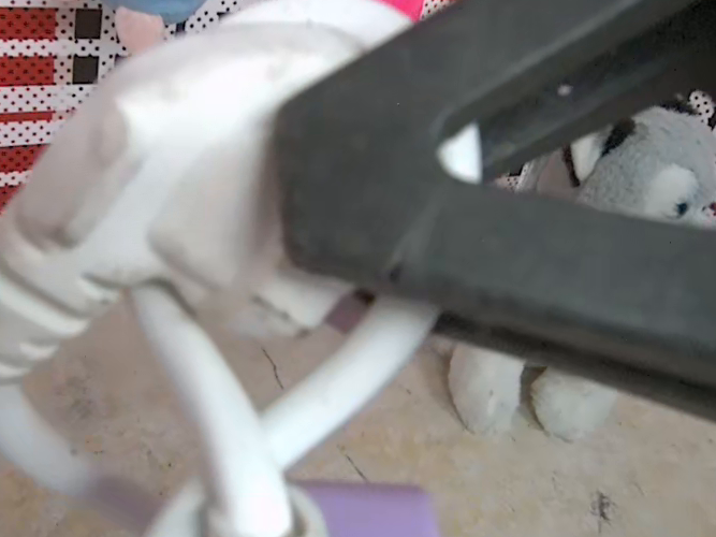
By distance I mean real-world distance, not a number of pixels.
Euclidean distance the spot at (345, 509) to the spot at (248, 156): 4.3 centimetres.
Euclidean distance the spot at (133, 170) to the spot at (470, 26): 3.2 centimetres.
Euclidean distance the spot at (677, 3) to the spot at (584, 231): 2.1 centimetres.
the spot at (470, 26) camera depth: 6.3 centimetres.
